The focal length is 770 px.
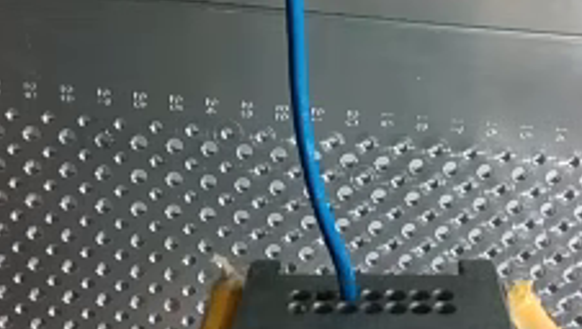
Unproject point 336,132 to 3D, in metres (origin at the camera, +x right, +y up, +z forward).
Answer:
(0.026, 0.018, 0.443)

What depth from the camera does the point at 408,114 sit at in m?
0.44

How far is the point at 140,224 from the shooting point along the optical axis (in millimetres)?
467

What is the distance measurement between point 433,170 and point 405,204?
1.03 inches

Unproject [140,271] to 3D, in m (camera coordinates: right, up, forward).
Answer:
(-0.091, -0.065, 0.478)

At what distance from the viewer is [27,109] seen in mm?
454

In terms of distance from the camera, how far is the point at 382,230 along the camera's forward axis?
0.46 m

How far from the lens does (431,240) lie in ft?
1.50

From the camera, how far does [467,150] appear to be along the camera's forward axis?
44.0cm

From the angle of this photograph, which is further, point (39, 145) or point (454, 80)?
point (39, 145)

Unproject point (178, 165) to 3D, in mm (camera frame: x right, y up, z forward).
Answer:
(-64, -1, 456)

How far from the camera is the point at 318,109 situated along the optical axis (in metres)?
0.44

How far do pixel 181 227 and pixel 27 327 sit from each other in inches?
4.65

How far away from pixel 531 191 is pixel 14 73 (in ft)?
0.99

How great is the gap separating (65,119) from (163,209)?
74 mm

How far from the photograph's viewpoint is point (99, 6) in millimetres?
436

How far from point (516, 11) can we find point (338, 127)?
117 millimetres

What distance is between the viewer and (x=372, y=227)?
1.507 ft

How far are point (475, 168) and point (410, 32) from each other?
0.09 meters

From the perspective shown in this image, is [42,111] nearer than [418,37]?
No
